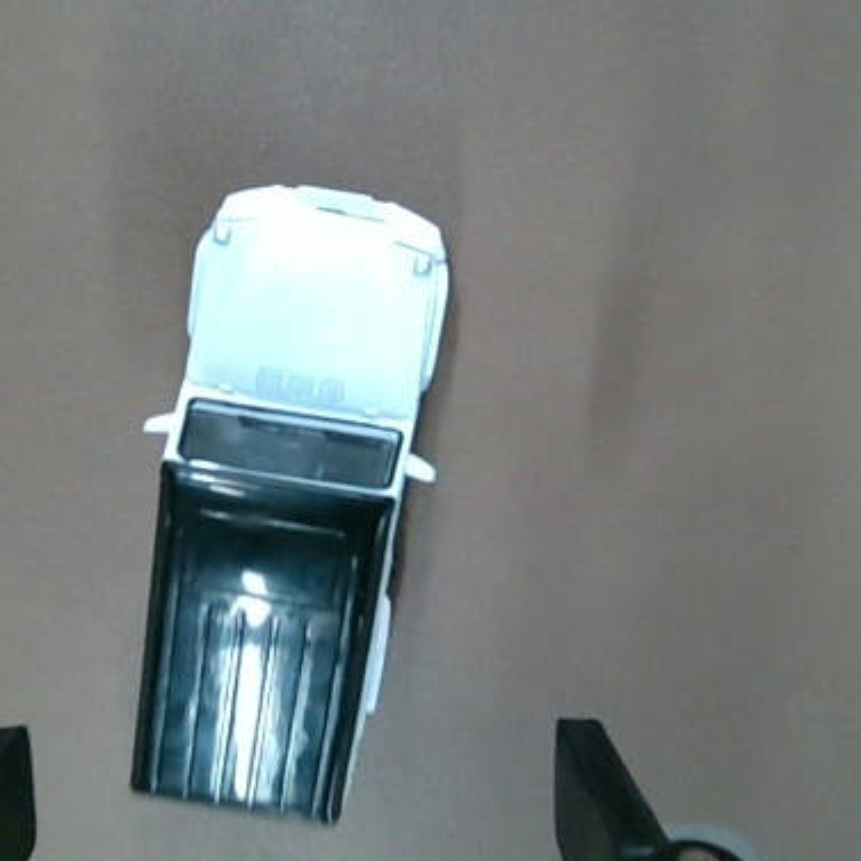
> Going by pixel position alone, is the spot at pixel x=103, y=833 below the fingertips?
yes
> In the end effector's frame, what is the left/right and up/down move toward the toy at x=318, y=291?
0.1 inches to the right, 3.3 inches up
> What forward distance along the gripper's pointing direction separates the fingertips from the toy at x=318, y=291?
around 0.6 inches
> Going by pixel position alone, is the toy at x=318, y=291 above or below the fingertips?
above
